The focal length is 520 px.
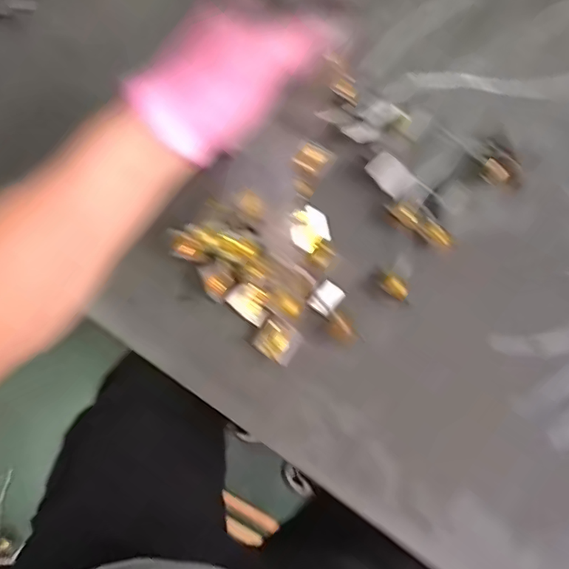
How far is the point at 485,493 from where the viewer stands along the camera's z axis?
19.20 inches

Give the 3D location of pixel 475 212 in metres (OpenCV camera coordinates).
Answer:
(0.201, -0.076, 0.548)

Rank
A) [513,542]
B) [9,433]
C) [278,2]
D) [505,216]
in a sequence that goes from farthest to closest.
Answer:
[9,433]
[505,216]
[513,542]
[278,2]

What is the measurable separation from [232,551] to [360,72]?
0.562 metres

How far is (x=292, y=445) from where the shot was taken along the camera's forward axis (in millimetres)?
508

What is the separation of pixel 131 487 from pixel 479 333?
0.380 m

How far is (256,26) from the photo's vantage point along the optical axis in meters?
0.248

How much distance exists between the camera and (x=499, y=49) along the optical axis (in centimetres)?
63.3

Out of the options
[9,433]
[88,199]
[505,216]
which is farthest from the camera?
[9,433]

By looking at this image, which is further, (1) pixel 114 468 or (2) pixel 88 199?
(1) pixel 114 468

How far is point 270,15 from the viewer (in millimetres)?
248

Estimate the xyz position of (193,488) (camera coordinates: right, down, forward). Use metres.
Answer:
(-0.097, 0.218, 0.556)

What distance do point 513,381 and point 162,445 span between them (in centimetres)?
35.4

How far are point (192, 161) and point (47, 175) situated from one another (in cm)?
8.0

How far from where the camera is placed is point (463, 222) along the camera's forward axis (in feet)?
1.792

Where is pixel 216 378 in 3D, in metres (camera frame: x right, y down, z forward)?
(-0.068, 0.095, 0.524)

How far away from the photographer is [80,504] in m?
0.497

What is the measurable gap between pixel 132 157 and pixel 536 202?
0.436 metres

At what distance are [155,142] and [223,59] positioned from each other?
0.061 meters

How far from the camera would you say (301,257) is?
1.749ft

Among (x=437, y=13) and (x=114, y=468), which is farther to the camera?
(x=437, y=13)

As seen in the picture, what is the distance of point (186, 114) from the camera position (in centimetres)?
27.7
